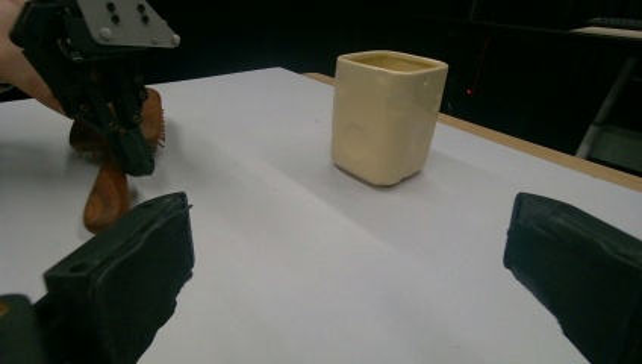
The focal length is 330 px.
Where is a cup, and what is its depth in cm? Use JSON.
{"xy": [388, 82], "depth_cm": 26.0}
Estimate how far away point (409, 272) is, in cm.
22.7
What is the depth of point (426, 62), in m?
0.31
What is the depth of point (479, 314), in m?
0.20
